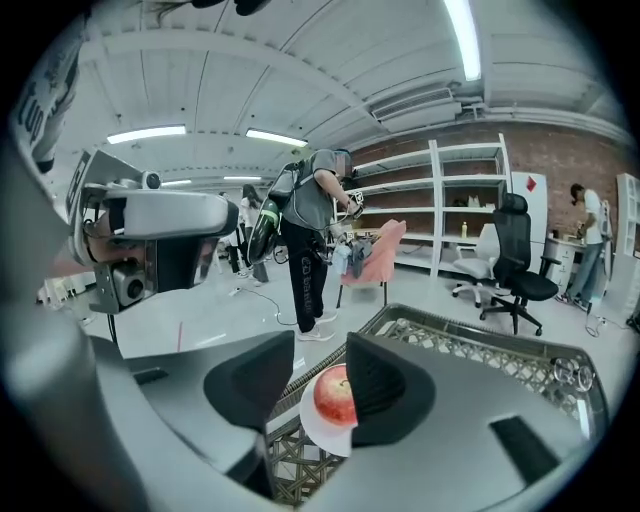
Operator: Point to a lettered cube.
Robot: lettered cube not found
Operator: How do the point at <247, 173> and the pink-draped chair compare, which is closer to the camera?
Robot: the pink-draped chair
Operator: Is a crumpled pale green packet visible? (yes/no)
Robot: no
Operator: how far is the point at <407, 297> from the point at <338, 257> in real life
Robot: about 3.1 feet
